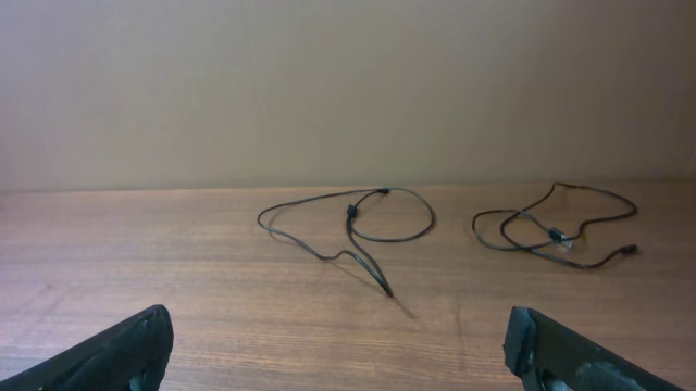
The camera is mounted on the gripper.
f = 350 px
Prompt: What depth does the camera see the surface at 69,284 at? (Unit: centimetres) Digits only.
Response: 42.9

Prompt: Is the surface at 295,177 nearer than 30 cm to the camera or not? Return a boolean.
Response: False

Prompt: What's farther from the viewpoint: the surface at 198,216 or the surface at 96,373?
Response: surface at 198,216

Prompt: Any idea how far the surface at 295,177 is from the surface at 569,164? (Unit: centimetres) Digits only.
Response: 47.9

